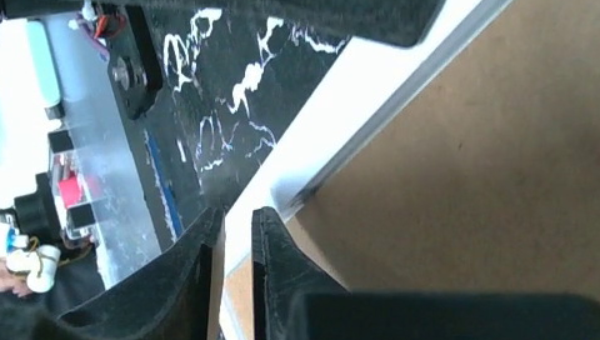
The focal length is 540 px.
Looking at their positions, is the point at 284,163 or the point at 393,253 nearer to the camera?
the point at 393,253

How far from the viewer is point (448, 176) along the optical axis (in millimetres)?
101

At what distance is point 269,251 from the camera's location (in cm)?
10.5

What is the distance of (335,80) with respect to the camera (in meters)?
0.117

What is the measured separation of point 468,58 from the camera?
0.090 m

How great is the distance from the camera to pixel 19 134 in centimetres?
192.9

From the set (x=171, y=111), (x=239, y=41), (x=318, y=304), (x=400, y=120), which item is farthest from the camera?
(x=171, y=111)

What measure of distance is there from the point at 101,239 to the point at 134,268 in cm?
20.8

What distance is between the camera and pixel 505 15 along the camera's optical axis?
0.082 m

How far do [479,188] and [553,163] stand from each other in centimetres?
1.6

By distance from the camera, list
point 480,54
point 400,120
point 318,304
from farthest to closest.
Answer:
point 400,120, point 480,54, point 318,304

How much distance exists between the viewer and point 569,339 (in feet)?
0.110

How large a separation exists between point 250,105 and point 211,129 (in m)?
0.044

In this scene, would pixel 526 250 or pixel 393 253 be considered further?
pixel 393 253

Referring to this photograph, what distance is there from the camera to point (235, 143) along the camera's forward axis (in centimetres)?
21.1

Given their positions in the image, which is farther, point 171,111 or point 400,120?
point 171,111

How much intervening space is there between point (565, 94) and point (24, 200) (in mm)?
992

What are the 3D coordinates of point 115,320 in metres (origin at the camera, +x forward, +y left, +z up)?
(0.070, 0.024, -0.020)

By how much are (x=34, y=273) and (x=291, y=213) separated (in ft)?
2.853

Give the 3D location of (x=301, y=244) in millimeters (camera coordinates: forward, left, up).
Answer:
(159, 0, -22)

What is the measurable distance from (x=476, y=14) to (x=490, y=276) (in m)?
0.045

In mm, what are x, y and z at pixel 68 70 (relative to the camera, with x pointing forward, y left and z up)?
(582, 258, 110)

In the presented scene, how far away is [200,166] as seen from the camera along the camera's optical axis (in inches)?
10.07
